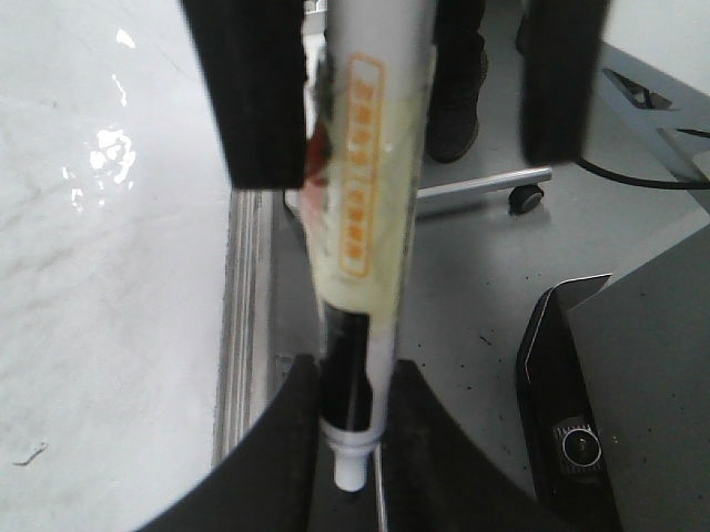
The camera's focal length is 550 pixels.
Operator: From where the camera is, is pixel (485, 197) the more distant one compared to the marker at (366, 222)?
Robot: yes
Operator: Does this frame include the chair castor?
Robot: yes
